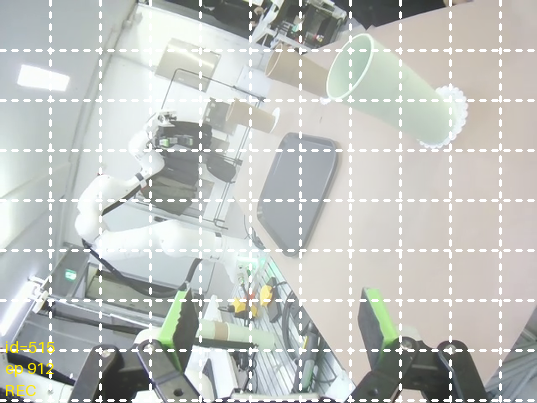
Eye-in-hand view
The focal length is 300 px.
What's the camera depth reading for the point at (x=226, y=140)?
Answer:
The estimated depth of the point at (x=226, y=140) from the camera is 4.3 m.
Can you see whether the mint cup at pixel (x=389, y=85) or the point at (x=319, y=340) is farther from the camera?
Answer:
Depth comparison of the mint cup at pixel (x=389, y=85) and the point at (x=319, y=340): the farther is the point at (x=319, y=340).
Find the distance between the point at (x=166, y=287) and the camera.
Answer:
From the look of it, the point at (x=166, y=287) is 4.5 m from the camera.
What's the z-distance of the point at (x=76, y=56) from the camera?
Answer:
From the look of it, the point at (x=76, y=56) is 2.6 m from the camera.
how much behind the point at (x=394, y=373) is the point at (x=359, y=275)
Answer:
Subtracting the depth of the point at (x=394, y=373) from that of the point at (x=359, y=275) gives 0.4 m.
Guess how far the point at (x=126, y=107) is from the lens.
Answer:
Seen from the camera, the point at (x=126, y=107) lies at a depth of 3.8 m.
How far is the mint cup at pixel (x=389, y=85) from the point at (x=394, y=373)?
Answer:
The distance from the mint cup at pixel (x=389, y=85) to the point at (x=394, y=373) is 0.3 m.
